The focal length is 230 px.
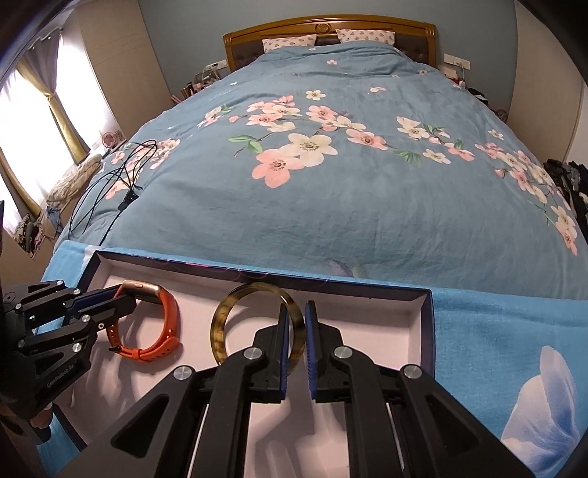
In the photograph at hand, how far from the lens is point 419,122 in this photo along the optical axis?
0.474 metres

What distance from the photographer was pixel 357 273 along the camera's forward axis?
27.3 centimetres

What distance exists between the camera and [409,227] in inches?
10.15

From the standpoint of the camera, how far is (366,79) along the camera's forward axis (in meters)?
0.739

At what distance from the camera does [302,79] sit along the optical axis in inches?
26.32

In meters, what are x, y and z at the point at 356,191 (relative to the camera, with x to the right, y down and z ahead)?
(0.083, -0.085, 0.289)

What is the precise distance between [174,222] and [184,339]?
0.253 m

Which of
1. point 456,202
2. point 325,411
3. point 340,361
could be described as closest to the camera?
point 340,361

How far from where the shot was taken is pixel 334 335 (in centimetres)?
8.7

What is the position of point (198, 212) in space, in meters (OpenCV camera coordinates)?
(-0.152, -0.067, 0.328)

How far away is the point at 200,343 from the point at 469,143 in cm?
66.4

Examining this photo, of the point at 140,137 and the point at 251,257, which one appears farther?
the point at 140,137

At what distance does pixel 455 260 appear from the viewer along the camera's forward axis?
237 millimetres

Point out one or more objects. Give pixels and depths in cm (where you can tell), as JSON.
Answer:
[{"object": "mottled brown resin bangle", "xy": [235, 320]}, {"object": "shallow white-lined box", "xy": [386, 313], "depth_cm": 12.8}]

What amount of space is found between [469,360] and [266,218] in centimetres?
27.8

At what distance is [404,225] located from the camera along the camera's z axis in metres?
0.259

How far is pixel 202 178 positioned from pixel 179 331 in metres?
0.280

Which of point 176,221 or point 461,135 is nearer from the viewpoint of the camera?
point 176,221
